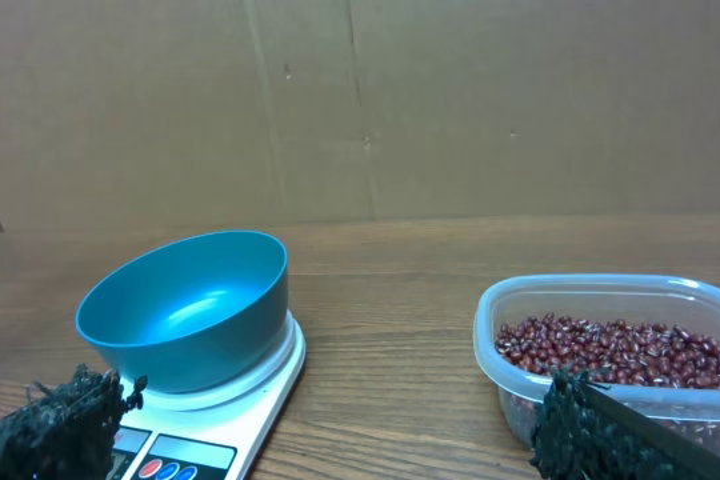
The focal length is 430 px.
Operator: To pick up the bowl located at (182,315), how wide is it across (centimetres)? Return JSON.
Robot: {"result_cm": 13.8}
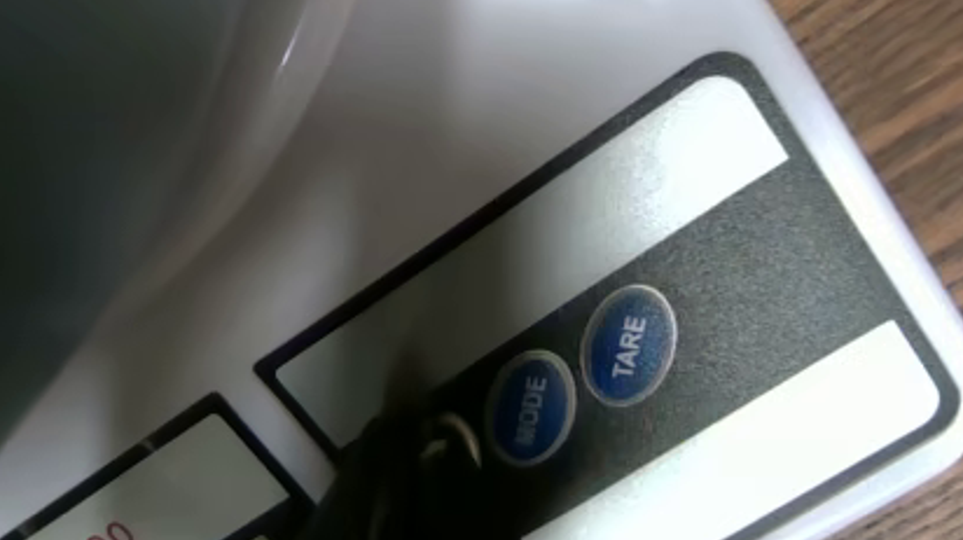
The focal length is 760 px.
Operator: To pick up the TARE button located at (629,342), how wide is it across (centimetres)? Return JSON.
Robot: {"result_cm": 1.1}
